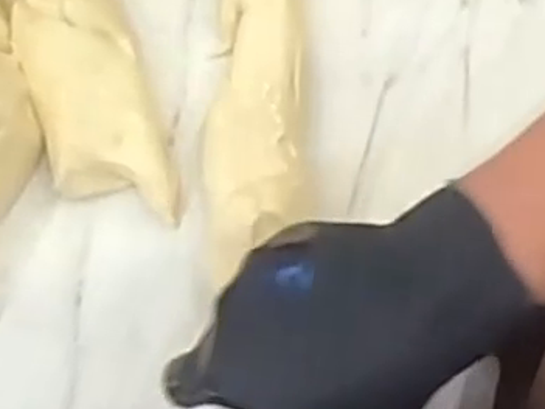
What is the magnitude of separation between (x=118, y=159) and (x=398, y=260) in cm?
21.6

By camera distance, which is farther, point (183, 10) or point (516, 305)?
point (183, 10)

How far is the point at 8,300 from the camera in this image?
54.0 cm

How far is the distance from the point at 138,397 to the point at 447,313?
229 millimetres

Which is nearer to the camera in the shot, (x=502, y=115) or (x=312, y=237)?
(x=312, y=237)

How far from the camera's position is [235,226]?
1.604 ft

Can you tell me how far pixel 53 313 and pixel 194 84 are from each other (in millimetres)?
153

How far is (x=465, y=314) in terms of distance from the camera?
33.8cm

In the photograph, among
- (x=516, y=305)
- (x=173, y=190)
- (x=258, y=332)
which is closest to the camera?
(x=516, y=305)

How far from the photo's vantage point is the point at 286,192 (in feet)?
1.612

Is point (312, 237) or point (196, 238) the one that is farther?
point (196, 238)

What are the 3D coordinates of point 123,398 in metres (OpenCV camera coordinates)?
(-0.079, 0.104, 0.514)

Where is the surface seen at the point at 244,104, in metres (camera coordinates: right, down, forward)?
(-0.015, -0.056, 0.532)

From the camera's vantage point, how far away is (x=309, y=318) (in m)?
0.366

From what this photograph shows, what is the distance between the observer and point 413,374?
1.124 feet

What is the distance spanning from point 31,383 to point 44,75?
16.7 centimetres

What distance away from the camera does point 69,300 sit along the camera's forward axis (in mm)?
534

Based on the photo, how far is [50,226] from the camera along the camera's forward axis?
543mm

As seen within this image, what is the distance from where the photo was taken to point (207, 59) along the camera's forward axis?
0.569 meters

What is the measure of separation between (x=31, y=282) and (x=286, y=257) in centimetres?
21.1

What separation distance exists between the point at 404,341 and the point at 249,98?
22.5cm

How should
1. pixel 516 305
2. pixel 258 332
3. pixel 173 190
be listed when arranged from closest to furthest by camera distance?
pixel 516 305
pixel 258 332
pixel 173 190

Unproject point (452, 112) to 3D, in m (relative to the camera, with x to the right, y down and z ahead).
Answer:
(0.105, -0.054, 0.542)
